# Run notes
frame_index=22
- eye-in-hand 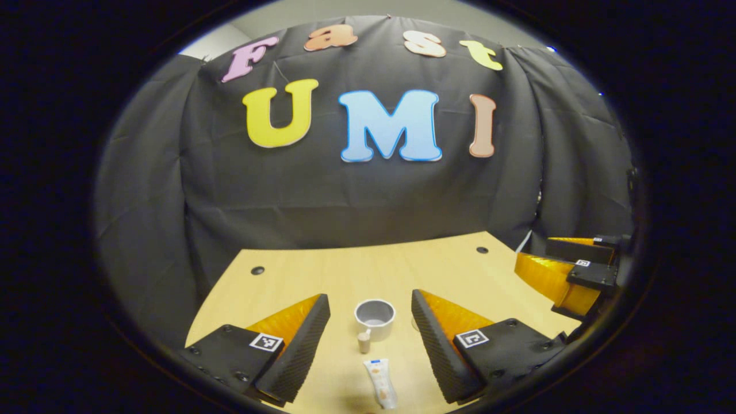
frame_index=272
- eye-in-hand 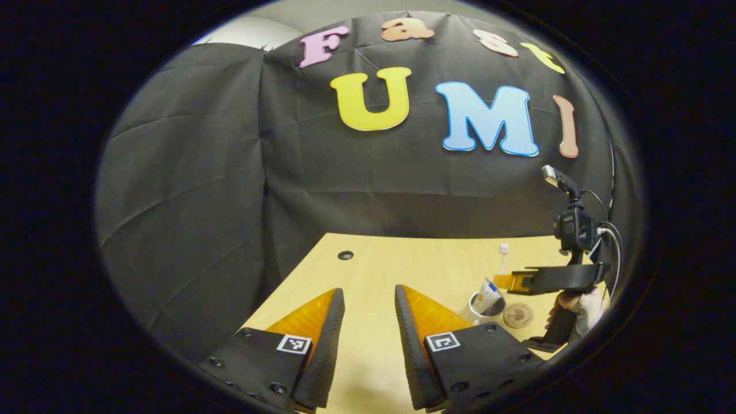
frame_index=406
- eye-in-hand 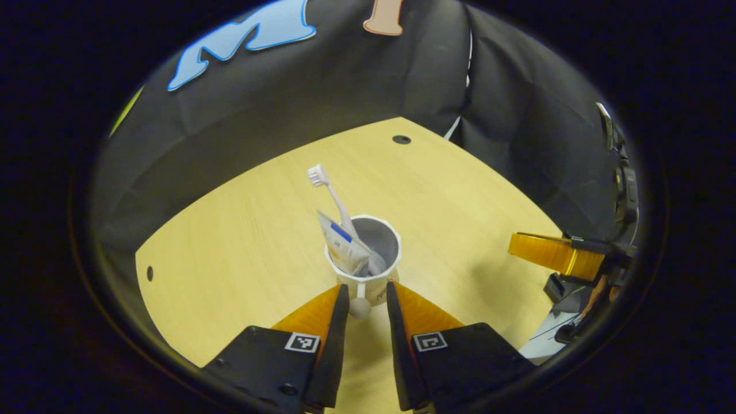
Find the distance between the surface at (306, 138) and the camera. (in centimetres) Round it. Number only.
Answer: 50
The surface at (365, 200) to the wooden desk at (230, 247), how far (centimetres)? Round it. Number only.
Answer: 31
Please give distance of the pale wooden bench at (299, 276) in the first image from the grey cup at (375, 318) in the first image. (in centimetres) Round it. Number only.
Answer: 32
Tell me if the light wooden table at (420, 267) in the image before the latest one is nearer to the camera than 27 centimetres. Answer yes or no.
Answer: No.
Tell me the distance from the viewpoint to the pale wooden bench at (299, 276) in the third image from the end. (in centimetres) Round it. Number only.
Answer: 57
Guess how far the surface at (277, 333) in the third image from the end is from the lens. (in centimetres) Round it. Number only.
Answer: 8
